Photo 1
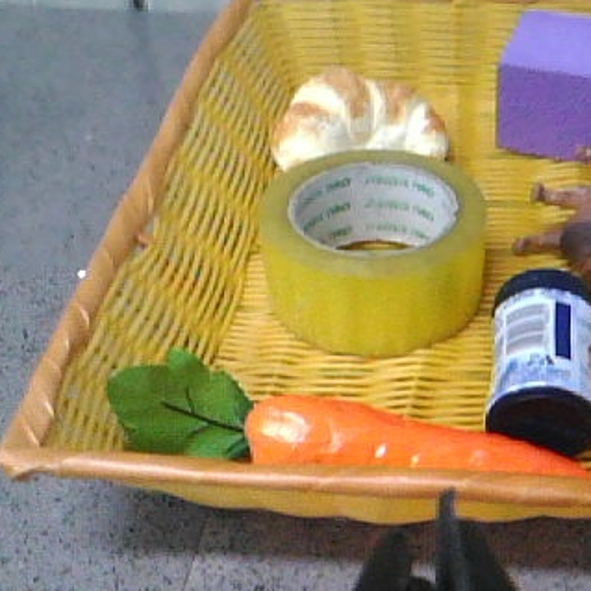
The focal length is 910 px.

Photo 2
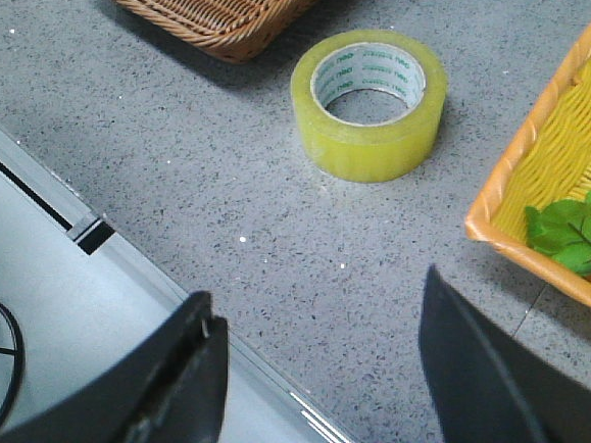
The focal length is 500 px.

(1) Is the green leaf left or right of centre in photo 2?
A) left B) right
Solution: B
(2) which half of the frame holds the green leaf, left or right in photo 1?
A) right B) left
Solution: B
